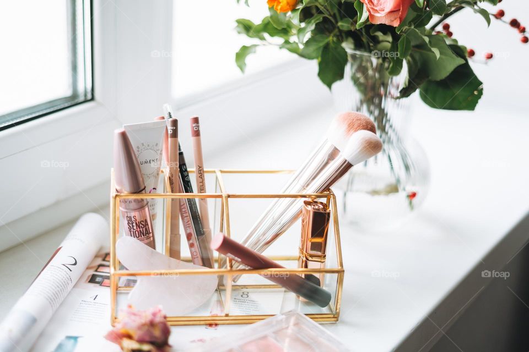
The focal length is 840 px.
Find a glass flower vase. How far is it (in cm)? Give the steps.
Position in the image: (398, 153)
Opposite edges: (370, 54), (388, 226)
Span in pixels = √((388 - 370)² + (226 - 54)²) = 173 px
True span ≈ 17.7 cm
Distance = focal length · true span / span in pixels = 840 · 17.7 / 173 = 85.9 cm
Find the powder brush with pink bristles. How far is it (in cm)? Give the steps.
Position in the image: (318, 175)
Opposite edges: (233, 266), (369, 119)
Span in pixels = √((369 - 233)² + (266 - 119)²) = 200 px
True span ≈ 17.5 cm
Distance = focal length · true span / span in pixels = 840 · 17.5 / 200 = 73.5 cm
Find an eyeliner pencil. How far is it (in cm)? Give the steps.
Position in the image: (200, 177)
Opposite edges: (193, 116), (210, 256)
Span in pixels = √((210 - 193)² + (256 - 116)²) = 141 px
True span ≈ 12.4 cm
Distance = focal length · true span / span in pixels = 840 · 12.4 / 141 = 73.9 cm
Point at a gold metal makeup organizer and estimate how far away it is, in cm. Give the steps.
Position in the image: (227, 271)
Opposite edges: (110, 238), (343, 269)
Span in pixels = √((343 - 110)² + (269 - 238)²) = 235 px
True span ≈ 20.0 cm
Distance = focal length · true span / span in pixels = 840 · 20.0 / 235 = 71.5 cm
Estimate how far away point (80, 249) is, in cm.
76.2
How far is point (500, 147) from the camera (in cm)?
112.4
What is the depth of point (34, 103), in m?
0.83
